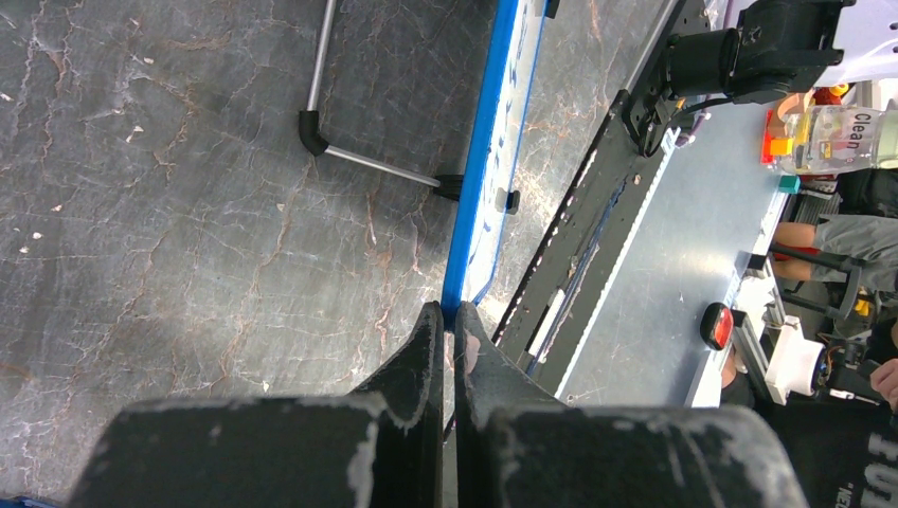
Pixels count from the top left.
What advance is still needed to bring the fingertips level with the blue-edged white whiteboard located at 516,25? 2 in
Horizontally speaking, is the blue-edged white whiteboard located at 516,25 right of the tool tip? yes
